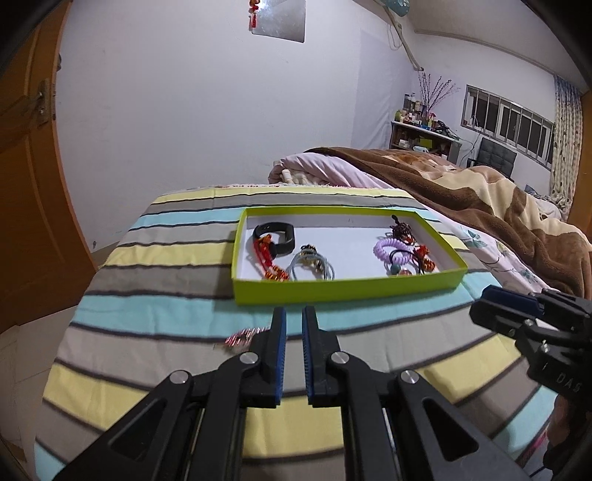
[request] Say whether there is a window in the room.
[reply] Yes, there is a window on the far right wall.
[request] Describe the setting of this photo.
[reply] It is a bedroom, seen from above the end of a bed.
[request] does pixel (133, 90) sit further than 20 inches away from the lens
[reply] yes
[request] i need the depth for the striped bedcover at (155, 303)
In inches, please.
[reply] 7.9 inches
[request] Give me the depth of pixel (260, 390). In inches, please.
[reply] 2.6 inches
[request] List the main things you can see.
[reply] I can see a green-rimmed white tray holding bands and hair ties, a red and white band outside it, striped bedding, a brown blanket, a wooden door, a cluttered shelf, a window, a curtain and black gripper parts.
